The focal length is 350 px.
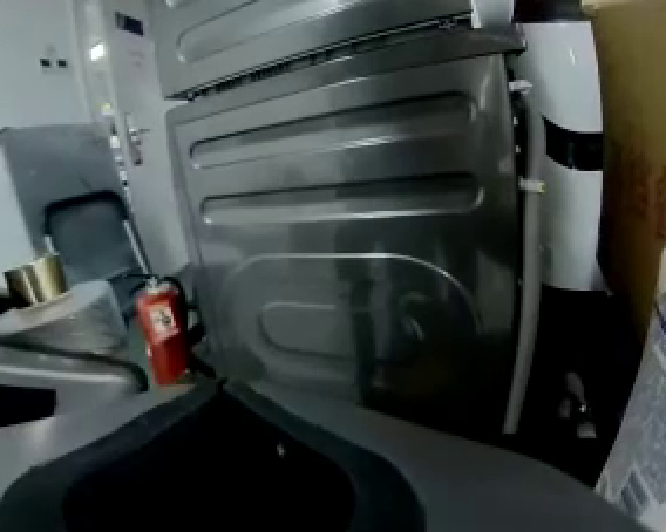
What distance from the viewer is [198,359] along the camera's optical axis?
39.02 inches

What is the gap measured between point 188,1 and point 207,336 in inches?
22.95

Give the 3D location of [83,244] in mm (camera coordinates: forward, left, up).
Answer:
(1395, 1170, 72)

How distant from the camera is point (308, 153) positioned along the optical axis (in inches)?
17.95

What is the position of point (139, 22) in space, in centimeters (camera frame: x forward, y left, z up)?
(175.4, 120.0, 163.5)

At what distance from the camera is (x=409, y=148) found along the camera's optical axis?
422mm

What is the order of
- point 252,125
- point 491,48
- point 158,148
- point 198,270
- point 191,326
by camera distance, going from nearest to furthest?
point 491,48, point 252,125, point 198,270, point 191,326, point 158,148

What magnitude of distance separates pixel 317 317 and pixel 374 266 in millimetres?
122

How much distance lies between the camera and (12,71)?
1091 millimetres

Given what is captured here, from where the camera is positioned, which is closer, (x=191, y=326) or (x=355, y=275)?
(x=355, y=275)

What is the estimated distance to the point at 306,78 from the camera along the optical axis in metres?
0.417

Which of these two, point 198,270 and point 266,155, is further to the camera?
point 198,270

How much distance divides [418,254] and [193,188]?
1.159 feet

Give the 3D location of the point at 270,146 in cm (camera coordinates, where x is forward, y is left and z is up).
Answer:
(46.7, 8.1, 16.5)

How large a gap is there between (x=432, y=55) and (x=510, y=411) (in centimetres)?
48.0

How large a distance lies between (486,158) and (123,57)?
2.218 metres

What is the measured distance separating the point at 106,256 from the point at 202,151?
1390 mm

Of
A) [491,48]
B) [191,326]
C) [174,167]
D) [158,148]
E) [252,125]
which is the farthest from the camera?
[158,148]

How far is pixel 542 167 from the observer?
0.412 m

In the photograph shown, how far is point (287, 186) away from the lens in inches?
18.98

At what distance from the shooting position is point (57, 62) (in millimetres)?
1323

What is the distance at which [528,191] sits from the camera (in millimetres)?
412

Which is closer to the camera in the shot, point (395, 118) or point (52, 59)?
point (395, 118)
